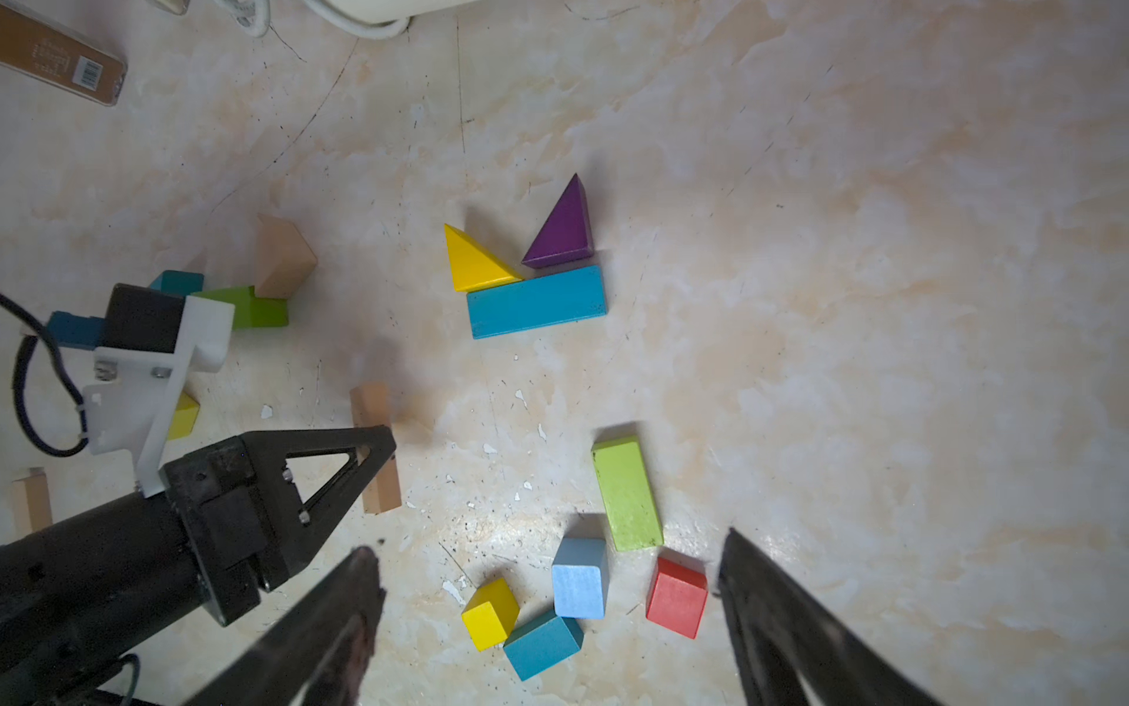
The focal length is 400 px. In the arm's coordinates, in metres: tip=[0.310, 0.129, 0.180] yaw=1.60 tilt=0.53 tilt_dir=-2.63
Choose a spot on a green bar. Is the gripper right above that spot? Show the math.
Green bar: at (617, 457)
Spot straight below the gripper: (622, 427)
Offset right in the image ~ -0.001 m
Offset up in the image ~ -0.014 m
Image right, in the arm's axes = (cos(yaw), sin(yaw)) = (cos(1.60), sin(1.60)) = (-0.029, 1.000)
Image up, in the arm's axes = (-sin(yaw), cos(yaw)) = (-1.000, -0.029)
Move = offset right * image right + offset up * image up = -0.001 * (-0.029, 1.000) + (-0.014) * (-1.000, -0.029) = (0.014, -0.001) m
Goal = tip + move = (0.310, 0.129) + (0.014, -0.001) = (0.324, 0.128) m
Distance to move = sqrt(0.014**2 + (-0.001)**2) = 0.014 m
Lined up (within 0.02 m)? 0.014 < 0.02, so yes
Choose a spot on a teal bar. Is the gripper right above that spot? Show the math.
Teal bar: at (562, 297)
Spot straight below the gripper: (622, 427)
Offset right in the image ~ -0.036 m
Offset up in the image ~ 0.078 m
Image right, in the arm's axes = (cos(yaw), sin(yaw)) = (cos(1.60), sin(1.60)) = (-0.029, 1.000)
Image up, in the arm's axes = (-sin(yaw), cos(yaw)) = (-1.000, -0.029)
Move = offset right * image right + offset up * image up = -0.036 * (-0.029, 1.000) + 0.078 * (-1.000, -0.029) = (-0.077, -0.038) m
Goal = tip + move = (0.310, 0.129) + (-0.077, -0.038) = (0.233, 0.091) m
Distance to move = sqrt((-0.077)**2 + (-0.038)**2) = 0.086 m
Lined up (within 0.02 m)? 0.086 >= 0.02, so no
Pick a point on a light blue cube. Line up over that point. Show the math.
Light blue cube: at (582, 555)
Spot straight below the gripper: (622, 427)
Offset right in the image ~ -0.022 m
Offset up in the image ~ -0.072 m
Image right, in the arm's axes = (cos(yaw), sin(yaw)) = (cos(1.60), sin(1.60)) = (-0.029, 1.000)
Image up, in the arm's axes = (-sin(yaw), cos(yaw)) = (-1.000, -0.029)
Move = offset right * image right + offset up * image up = -0.022 * (-0.029, 1.000) + (-0.072) * (-1.000, -0.029) = (0.073, -0.020) m
Goal = tip + move = (0.310, 0.129) + (0.073, -0.020) = (0.383, 0.109) m
Distance to move = sqrt(0.073**2 + (-0.020)**2) = 0.076 m
Lined up to begin with (within 0.02 m)? 0.076 >= 0.02, so no
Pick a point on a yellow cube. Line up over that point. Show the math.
Yellow cube: at (491, 609)
Spot straight below the gripper: (622, 427)
Offset right in the image ~ -0.081 m
Offset up in the image ~ -0.112 m
Image right, in the arm's axes = (cos(yaw), sin(yaw)) = (cos(1.60), sin(1.60)) = (-0.029, 1.000)
Image up, in the arm's axes = (-sin(yaw), cos(yaw)) = (-1.000, -0.029)
Move = offset right * image right + offset up * image up = -0.081 * (-0.029, 1.000) + (-0.112) * (-1.000, -0.029) = (0.114, -0.078) m
Goal = tip + move = (0.310, 0.129) + (0.114, -0.078) = (0.424, 0.051) m
Distance to move = sqrt(0.114**2 + (-0.078)**2) = 0.138 m
Lined up to begin with (within 0.02 m)? 0.138 >= 0.02, so no
